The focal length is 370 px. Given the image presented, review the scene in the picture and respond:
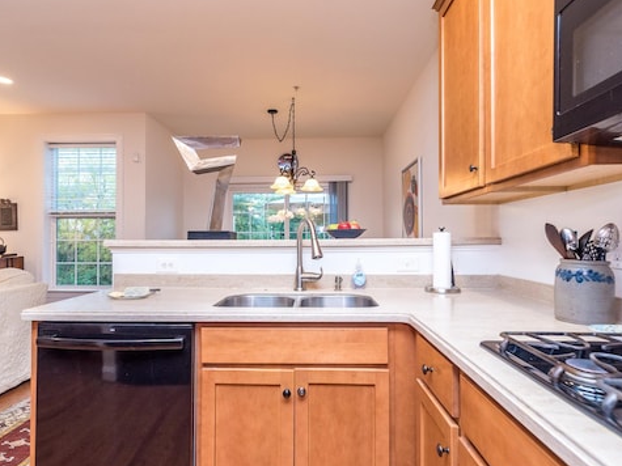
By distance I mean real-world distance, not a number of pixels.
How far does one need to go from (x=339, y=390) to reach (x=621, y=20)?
4.19 ft

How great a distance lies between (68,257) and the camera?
4598 mm

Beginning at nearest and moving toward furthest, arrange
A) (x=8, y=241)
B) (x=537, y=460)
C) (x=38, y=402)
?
(x=537, y=460)
(x=38, y=402)
(x=8, y=241)

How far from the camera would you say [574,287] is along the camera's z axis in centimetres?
117

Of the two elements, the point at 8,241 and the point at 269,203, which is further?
the point at 269,203

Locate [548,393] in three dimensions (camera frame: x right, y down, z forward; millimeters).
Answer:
(426, 289, 680)

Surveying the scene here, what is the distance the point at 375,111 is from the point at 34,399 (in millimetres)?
4159

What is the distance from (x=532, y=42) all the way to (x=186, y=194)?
528 centimetres

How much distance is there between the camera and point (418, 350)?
1.30 metres

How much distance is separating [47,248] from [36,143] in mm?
1290

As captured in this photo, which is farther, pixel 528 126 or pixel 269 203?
pixel 269 203

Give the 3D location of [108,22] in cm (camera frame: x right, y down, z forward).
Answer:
(-143, -148, 259)

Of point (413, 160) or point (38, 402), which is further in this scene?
point (413, 160)

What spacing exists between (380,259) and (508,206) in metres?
0.68

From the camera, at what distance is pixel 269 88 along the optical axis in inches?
147

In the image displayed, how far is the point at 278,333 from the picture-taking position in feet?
4.48

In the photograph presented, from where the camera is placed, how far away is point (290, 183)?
3.91 metres

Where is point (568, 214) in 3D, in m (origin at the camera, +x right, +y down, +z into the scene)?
(0.97, -0.07, 1.42)

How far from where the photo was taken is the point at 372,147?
564cm

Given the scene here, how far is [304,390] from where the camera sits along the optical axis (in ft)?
4.45

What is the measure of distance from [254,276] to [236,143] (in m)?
0.99

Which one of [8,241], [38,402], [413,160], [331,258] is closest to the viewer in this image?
[38,402]

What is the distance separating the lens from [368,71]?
3.39 metres
